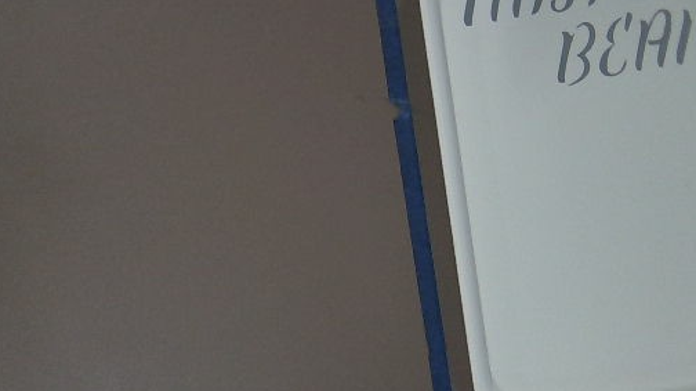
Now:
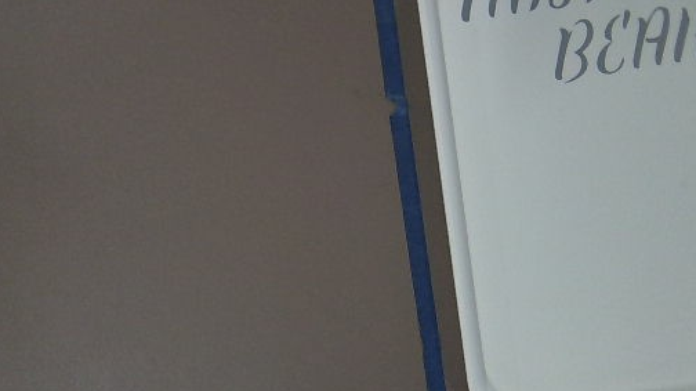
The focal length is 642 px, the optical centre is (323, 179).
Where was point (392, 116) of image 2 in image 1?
[396, 120]
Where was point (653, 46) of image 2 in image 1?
[656, 48]
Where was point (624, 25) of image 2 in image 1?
[626, 28]
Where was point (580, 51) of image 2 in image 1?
[583, 54]
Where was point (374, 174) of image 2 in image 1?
[379, 178]
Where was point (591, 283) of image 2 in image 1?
[596, 285]
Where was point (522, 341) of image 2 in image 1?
[528, 343]
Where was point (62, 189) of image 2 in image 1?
[71, 195]
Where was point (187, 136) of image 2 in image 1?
[193, 141]
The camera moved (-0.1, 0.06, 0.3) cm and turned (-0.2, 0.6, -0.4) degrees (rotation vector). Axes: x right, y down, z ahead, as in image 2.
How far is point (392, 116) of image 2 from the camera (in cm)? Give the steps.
Same point in image 1: (396, 120)
Lens distortion: small
Corrected for the turn = (396, 120) rotated by (0.2, -0.6, 0.4) degrees = (390, 118)
Disparity in x = 390 - 392 = -2 px, too small to triangulate
Depth by eye ≈ 33.3 cm
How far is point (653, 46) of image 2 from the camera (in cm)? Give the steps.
Same point in image 1: (656, 48)
Lens distortion: small
Corrected for the turn = (656, 48) rotated by (0.2, -0.6, 0.4) degrees = (649, 49)
Disparity in x = 649 - 653 = -4 px, too small to triangulate
Depth by eye ≈ 32.3 cm
